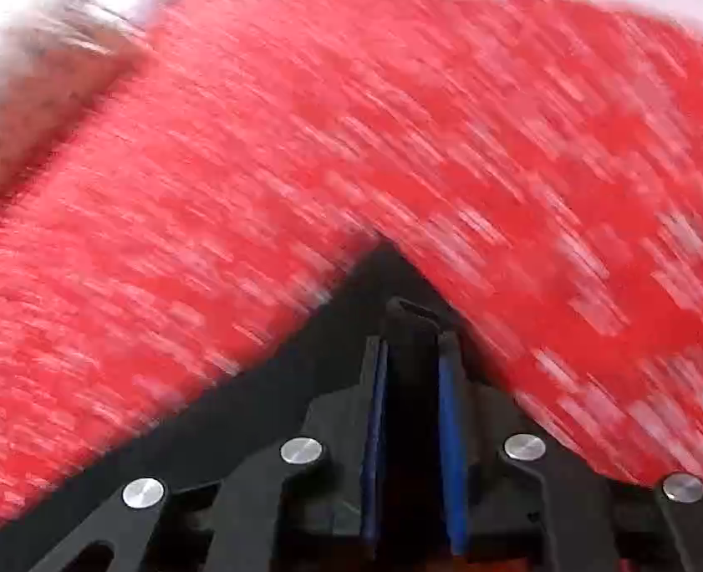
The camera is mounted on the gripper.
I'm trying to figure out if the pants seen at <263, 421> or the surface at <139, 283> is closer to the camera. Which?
The pants seen at <263, 421>
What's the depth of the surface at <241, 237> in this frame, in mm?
Approx. 329 mm
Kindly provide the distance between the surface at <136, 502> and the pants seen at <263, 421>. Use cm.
Approx. 11.1 cm
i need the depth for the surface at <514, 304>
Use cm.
Approx. 17.9 cm
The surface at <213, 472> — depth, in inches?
Approx. 7.0 in
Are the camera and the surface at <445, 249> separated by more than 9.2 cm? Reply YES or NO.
YES
